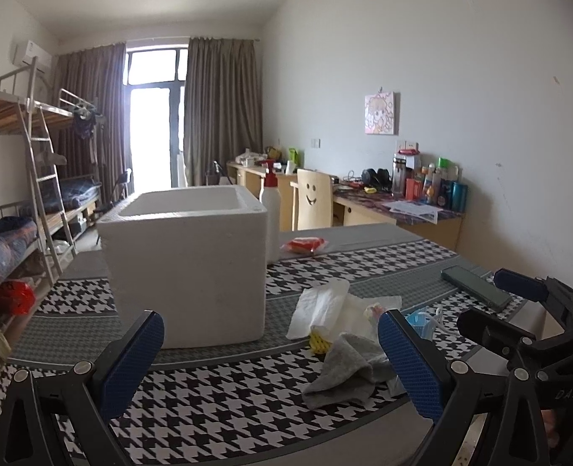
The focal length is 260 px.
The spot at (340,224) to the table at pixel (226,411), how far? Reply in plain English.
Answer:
Best guess: 126.4 centimetres.
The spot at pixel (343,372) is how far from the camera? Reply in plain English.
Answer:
Its depth is about 21.0 centimetres.
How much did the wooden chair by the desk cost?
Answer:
Can't tell from the photo.
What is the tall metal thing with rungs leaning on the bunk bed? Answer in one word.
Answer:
Ladder
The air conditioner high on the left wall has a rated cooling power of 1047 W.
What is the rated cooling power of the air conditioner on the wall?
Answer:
The air conditioner's rated cooling power is 1047 W.
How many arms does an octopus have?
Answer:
Eight arms
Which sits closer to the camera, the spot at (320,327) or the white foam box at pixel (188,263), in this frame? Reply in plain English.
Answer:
The white foam box at pixel (188,263) sits closer.
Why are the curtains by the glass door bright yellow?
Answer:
They aren't yellow; the curtains are a greyish brown.
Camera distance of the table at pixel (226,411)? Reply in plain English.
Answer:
Approximately 19.4 centimetres.
